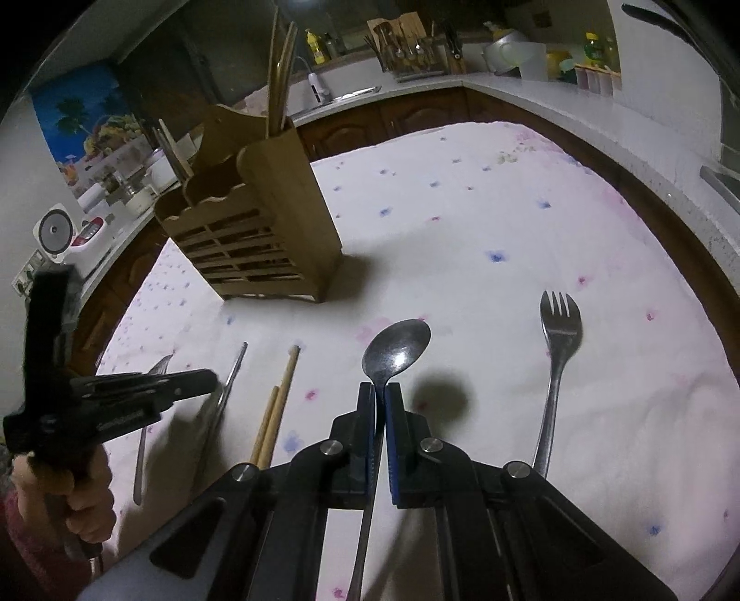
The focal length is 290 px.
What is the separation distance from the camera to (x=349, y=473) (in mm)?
73

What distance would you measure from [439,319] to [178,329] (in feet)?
0.960

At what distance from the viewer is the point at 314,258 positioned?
0.736ft

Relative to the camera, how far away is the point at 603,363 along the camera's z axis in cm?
12.9

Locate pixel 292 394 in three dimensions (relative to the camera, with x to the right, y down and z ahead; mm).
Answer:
(-57, 52, 184)

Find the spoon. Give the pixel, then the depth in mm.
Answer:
(396, 349), 129 mm

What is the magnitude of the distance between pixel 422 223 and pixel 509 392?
7.16 inches

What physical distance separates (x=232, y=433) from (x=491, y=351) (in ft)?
0.606

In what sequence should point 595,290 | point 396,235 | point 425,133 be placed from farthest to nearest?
point 425,133 → point 396,235 → point 595,290

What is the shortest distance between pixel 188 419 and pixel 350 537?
0.168 m

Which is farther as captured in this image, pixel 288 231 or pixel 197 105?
pixel 197 105

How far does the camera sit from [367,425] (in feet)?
0.300

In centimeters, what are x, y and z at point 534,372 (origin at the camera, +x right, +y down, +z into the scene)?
(9.1, 3.2, 14.4)

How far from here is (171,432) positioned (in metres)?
0.189

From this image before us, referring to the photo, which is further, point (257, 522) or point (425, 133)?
point (425, 133)

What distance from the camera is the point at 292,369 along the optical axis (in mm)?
197

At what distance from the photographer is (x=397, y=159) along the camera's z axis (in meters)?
0.389

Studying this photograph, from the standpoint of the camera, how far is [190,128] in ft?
4.670
